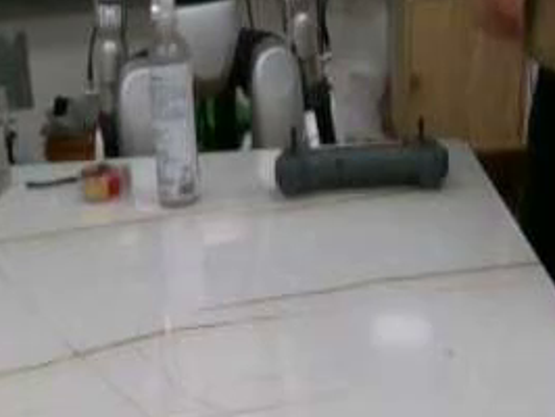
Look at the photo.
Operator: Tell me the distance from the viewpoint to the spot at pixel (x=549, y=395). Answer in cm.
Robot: 51.7 cm
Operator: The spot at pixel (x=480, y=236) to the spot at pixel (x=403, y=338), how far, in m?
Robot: 0.208 m
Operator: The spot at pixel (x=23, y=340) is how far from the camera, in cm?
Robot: 62.1 cm
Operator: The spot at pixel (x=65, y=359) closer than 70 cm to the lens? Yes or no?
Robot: yes
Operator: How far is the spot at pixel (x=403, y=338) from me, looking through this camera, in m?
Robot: 0.590 m
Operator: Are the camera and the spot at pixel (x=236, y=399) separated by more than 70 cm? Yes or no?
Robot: no
